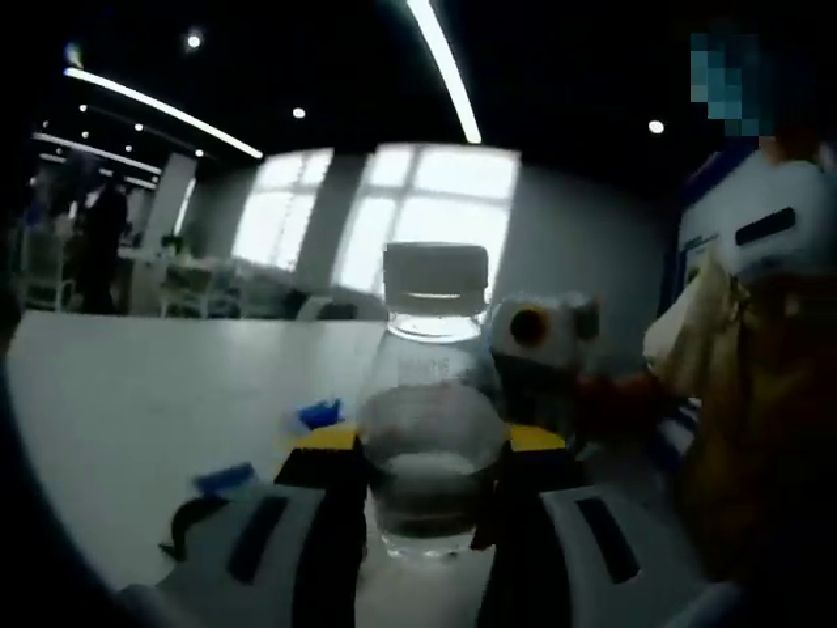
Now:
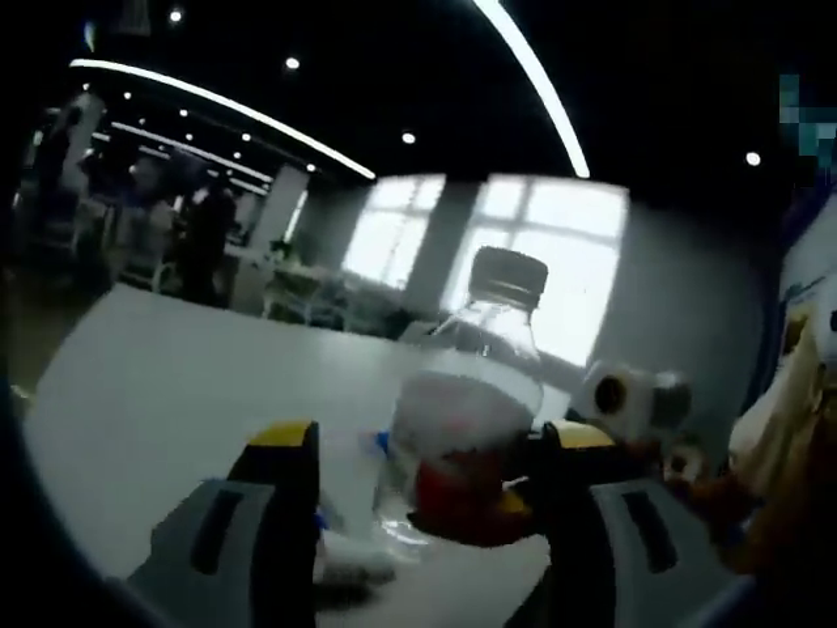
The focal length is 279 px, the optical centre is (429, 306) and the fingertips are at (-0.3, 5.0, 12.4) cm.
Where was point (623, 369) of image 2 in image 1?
[534, 301]
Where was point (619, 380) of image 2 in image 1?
[536, 313]
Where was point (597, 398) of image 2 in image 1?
[513, 331]
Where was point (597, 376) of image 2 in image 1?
[507, 311]
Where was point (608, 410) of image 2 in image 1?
[531, 342]
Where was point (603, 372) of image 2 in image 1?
[514, 307]
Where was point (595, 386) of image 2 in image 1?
[509, 321]
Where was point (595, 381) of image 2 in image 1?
[508, 316]
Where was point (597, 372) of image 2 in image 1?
[506, 307]
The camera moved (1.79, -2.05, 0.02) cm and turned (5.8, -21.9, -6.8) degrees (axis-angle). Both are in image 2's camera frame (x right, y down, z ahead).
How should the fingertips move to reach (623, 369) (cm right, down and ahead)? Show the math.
Same point in image 1: (534, 301)
Lens distortion: too large to triangulate
Estimated depth ≈ 14.6 cm
Right of the camera ≈ 12.7 cm
Down from the camera ≈ 4.1 cm
From the fingertips = (right, down, depth) - fingertips = (12.7, 4.1, 14.6) - (-0.3, 5.0, 12.4) = (13.0, -0.9, 2.2) cm
Between the fingers? no
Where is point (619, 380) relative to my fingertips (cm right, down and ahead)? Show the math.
Same point in image 1: (536, 313)
Lens distortion: too large to triangulate
Estimated depth ≈ 14.4 cm
Right of the camera ≈ 12.2 cm
Down from the camera ≈ 4.7 cm
From the fingertips = (right, down, depth) - fingertips = (12.2, 4.7, 14.4) - (-0.3, 5.0, 12.4) = (12.5, -0.3, 2.0) cm
Between the fingers? no
